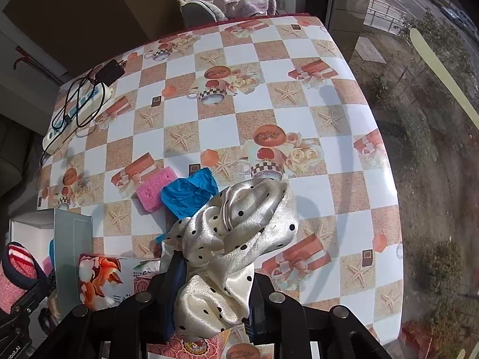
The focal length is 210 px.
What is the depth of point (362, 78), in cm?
95.8
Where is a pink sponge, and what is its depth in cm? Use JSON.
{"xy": [148, 192], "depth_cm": 33.0}
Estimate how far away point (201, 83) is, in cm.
36.9
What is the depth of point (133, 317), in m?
0.063
